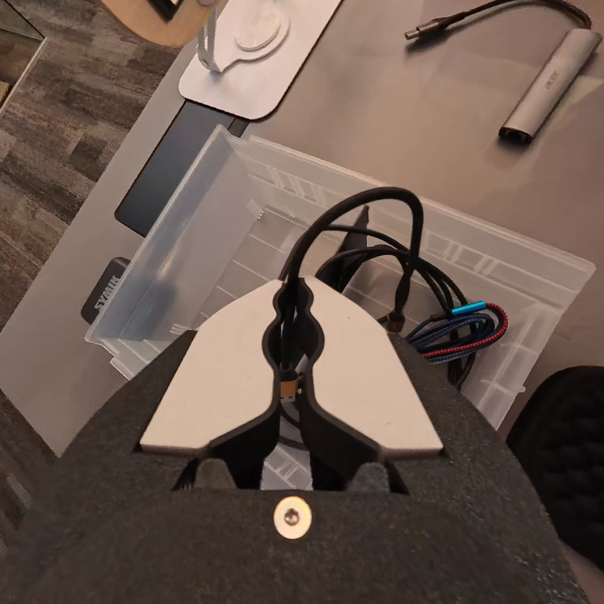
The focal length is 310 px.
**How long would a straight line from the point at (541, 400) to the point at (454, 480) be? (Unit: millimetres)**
About 234 millimeters.

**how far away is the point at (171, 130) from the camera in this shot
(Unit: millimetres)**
About 415 millimeters.

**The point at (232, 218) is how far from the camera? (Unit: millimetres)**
About 319 millimeters.

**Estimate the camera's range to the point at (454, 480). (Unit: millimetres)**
About 59 millimeters.

